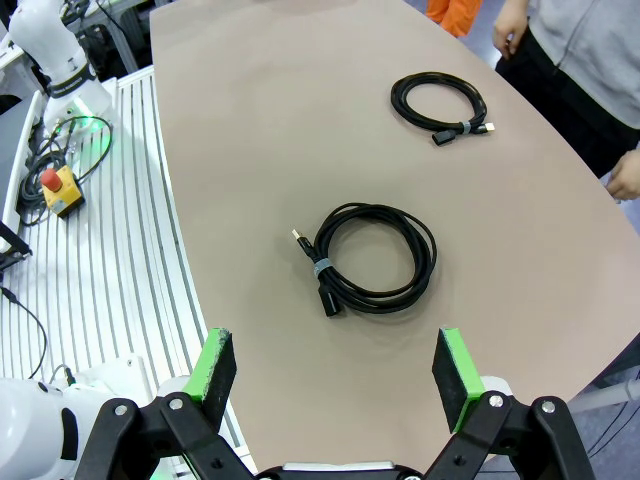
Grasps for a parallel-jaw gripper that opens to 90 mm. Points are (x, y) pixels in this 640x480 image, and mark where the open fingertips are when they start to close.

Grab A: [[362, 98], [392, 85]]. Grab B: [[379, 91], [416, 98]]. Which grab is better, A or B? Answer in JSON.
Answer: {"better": "B", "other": "misses"}

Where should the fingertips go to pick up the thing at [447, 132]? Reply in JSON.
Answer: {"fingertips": [[467, 112], [490, 120]]}

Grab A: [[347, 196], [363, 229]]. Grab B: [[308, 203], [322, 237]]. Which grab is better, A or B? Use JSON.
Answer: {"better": "A", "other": "finger_hits_object"}

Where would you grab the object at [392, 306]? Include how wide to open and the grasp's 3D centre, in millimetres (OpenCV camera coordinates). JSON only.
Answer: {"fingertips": [[401, 261], [442, 268]], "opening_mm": 47, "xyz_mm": [111, 20, 386]}

